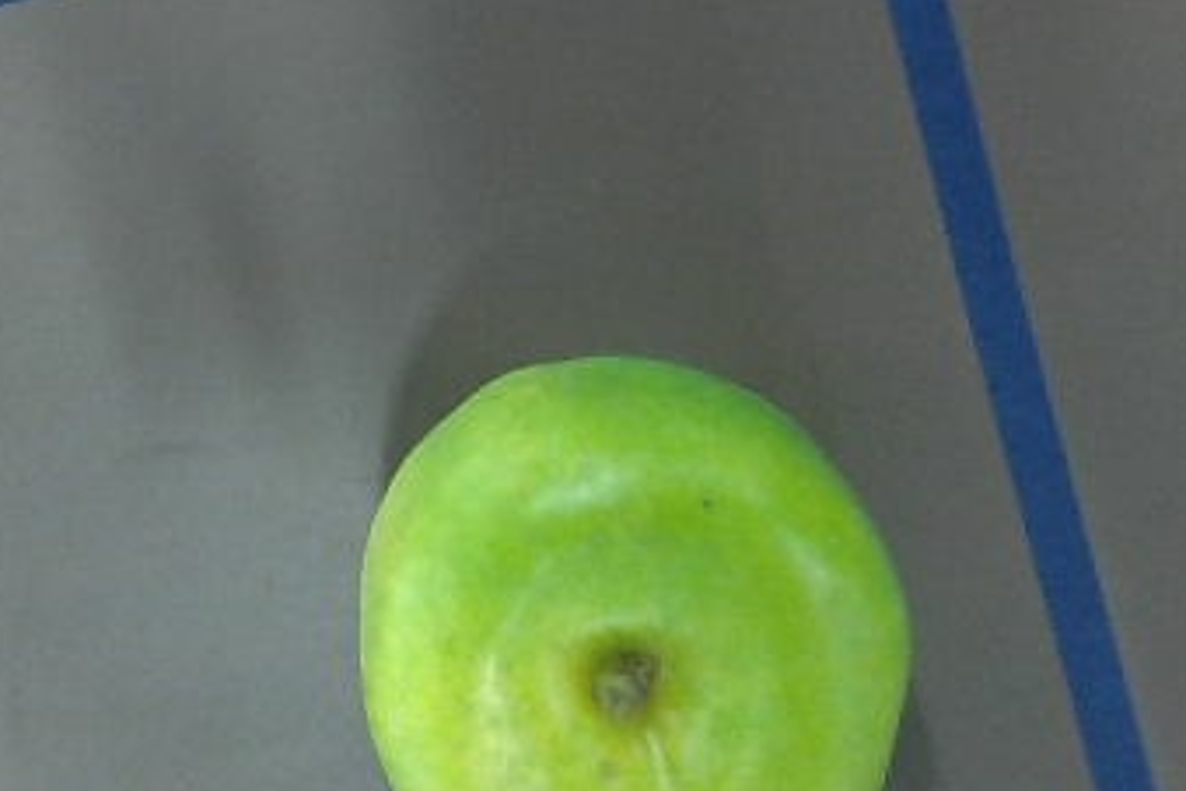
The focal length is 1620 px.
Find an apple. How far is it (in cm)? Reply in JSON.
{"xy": [638, 638], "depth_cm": 21.8}
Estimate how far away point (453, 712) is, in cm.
22.0
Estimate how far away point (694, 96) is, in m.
0.275
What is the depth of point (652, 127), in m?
0.275
